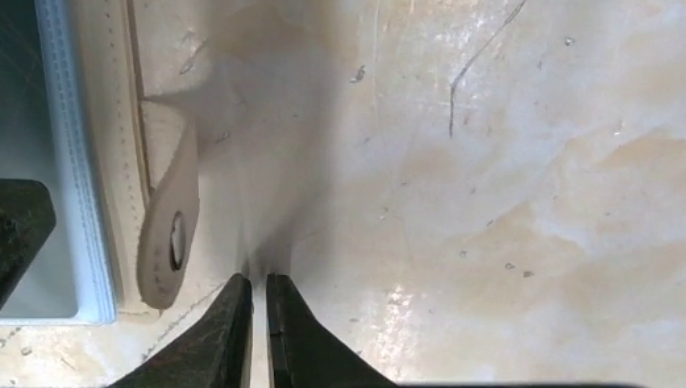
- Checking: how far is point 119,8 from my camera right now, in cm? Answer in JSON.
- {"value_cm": 11.1}
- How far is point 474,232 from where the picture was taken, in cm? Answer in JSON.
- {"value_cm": 14.3}
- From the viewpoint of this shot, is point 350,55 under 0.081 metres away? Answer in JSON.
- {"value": false}
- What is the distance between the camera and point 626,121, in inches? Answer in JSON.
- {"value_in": 5.1}
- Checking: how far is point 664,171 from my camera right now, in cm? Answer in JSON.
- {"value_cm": 13.7}
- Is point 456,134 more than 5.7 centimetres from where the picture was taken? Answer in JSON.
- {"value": true}
